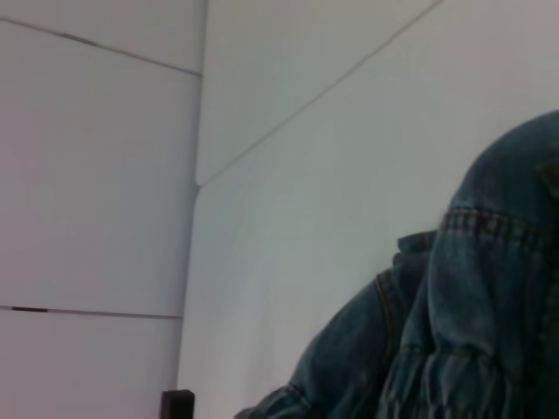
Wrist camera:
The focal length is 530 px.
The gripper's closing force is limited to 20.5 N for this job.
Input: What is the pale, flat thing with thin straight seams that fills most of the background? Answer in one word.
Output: Panels
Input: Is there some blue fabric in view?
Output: Yes, on the right side
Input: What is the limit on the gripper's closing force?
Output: The closing force is limited to 20.5 N.
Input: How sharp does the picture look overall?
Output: Slightly soft and grainy
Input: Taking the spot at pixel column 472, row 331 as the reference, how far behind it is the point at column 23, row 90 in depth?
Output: 20.4 in
